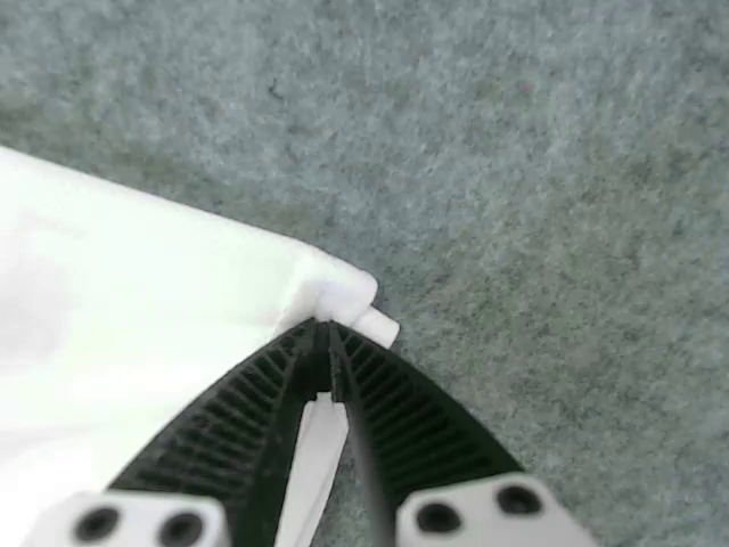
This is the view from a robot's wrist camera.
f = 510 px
estimated depth of the point at 426,505 = 7cm
the point at 98,392 depth value = 13cm
distance between the point at 98,392 and the point at 238,443 = 6cm
depth to the point at 8,507 = 14cm
the point at 237,474 camera depth = 9cm
farther from lens, the point at 238,443 or the point at 59,364 = the point at 59,364
